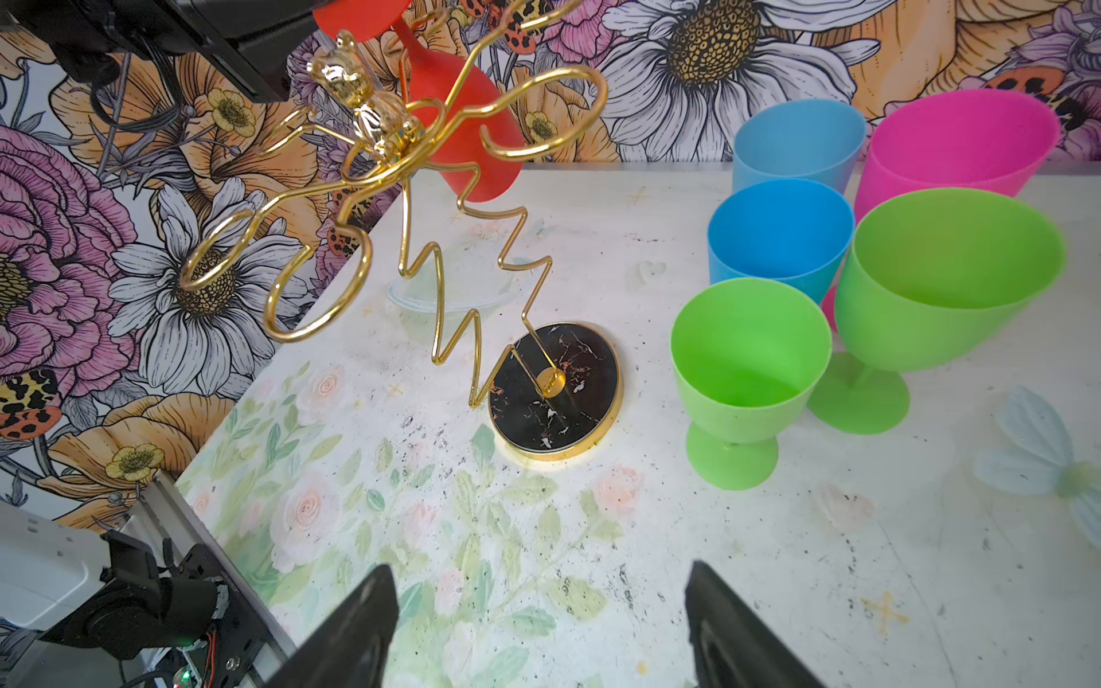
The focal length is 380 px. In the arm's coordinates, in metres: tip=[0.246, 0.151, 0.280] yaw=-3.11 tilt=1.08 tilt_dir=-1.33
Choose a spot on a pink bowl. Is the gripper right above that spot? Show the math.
Pink bowl: pixel (976, 139)
Spot straight below the gripper: (654, 615)
Gap right in the picture: about 0.265 m
Gap up in the picture: about 0.249 m
Picture right, in the arm's axes = (cos(yaw), sin(yaw)) = (cos(-3.11), sin(-3.11)) = (-1.000, -0.032)
Picture up, in the arm's axes = (-sin(yaw), cos(yaw)) = (0.032, -1.000)
Move = gap right * picture right + gap up * picture up = 0.265 * (-1.000, -0.032) + 0.249 * (0.032, -1.000) = (-0.257, -0.257) m
New position = tip + move = (0.246, 0.151) + (-0.257, -0.257) = (-0.011, -0.106) m
Length of the move = sqrt((-0.257)^2 + (-0.257)^2) = 0.363 m
Lined up (within 0.02 m)? 0.363 >= 0.02, so no
